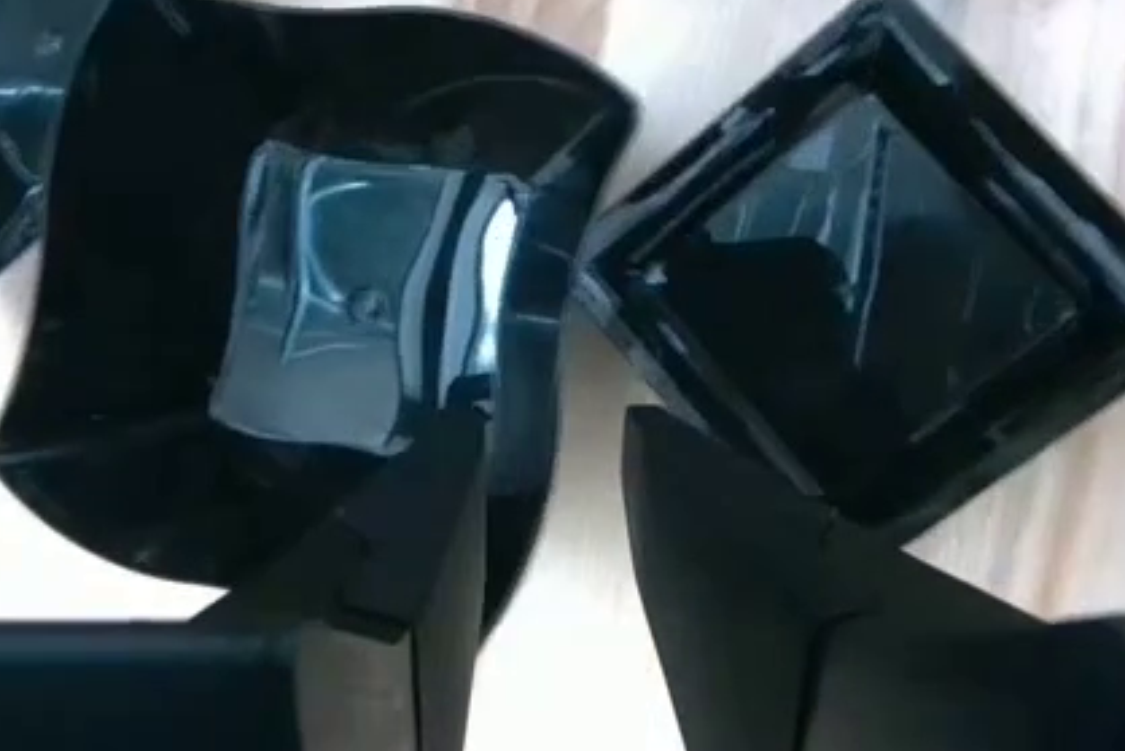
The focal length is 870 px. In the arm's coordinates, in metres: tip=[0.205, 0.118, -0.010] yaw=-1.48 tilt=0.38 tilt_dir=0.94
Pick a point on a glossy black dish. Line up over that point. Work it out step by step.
Glossy black dish: pixel (878, 289)
Spot straight below the gripper: (607, 391)
Error right in the image: about 0.041 m
Error up in the image: about 0.018 m
Image right, in the arm's axes = (cos(yaw), sin(yaw)) = (cos(-1.48), sin(-1.48)) = (0.091, -0.996)
Image up, in the arm's axes = (-sin(yaw), cos(yaw)) = (0.996, 0.091)
Move = error right * image right + error up * image up = 0.041 * (0.091, -0.996) + 0.018 * (0.996, 0.091) = (0.022, -0.039) m
New position = tip + move = (0.205, 0.118) + (0.022, -0.039) = (0.227, 0.079) m
Distance to move = sqrt(0.022^2 + (-0.039)^2) = 0.045 m
Already lined up (within 0.02 m)? 0.045 >= 0.02, so no
